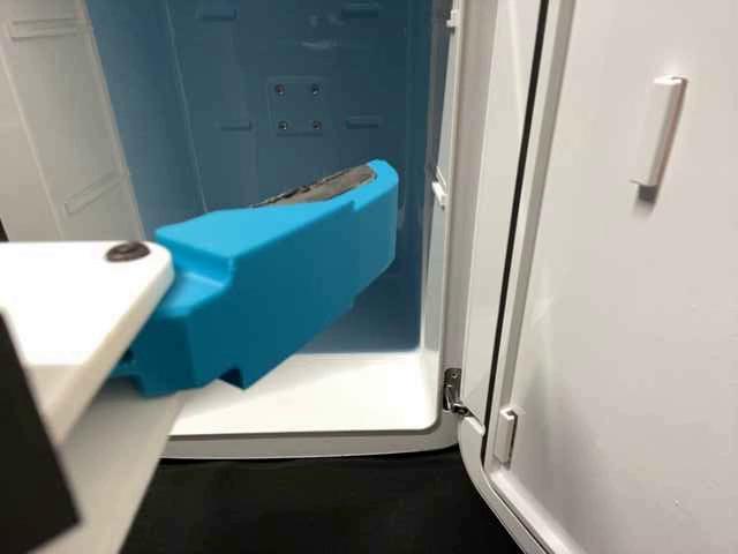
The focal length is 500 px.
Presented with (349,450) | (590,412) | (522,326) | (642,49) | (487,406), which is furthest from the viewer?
(349,450)

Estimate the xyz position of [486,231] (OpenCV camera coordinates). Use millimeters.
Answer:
(62, -24, 257)

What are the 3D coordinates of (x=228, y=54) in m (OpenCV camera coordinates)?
(-0.111, -0.183, 0.415)

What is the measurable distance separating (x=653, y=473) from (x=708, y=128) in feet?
0.433

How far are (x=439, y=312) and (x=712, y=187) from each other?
0.558 ft

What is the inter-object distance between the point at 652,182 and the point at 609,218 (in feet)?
0.078

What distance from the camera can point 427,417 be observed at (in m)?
0.349

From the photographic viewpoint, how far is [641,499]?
0.209 m

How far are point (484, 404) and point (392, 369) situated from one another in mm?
115

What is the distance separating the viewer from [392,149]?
456 millimetres

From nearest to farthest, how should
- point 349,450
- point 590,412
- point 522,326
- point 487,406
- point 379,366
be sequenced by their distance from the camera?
1. point 590,412
2. point 522,326
3. point 487,406
4. point 349,450
5. point 379,366

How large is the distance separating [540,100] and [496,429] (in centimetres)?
17.7

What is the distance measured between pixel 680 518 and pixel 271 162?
0.391m

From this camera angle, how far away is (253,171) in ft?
1.519

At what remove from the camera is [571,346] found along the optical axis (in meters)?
0.226

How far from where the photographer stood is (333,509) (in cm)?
32.1

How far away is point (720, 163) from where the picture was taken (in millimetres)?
152

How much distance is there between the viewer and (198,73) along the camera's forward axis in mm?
419

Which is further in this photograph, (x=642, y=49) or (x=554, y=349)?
(x=554, y=349)

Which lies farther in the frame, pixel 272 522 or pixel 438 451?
pixel 438 451

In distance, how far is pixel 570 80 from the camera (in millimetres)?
195

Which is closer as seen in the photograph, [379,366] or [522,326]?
[522,326]

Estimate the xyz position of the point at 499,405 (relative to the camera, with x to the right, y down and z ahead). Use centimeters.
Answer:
(7.4, 7.0, 27.7)
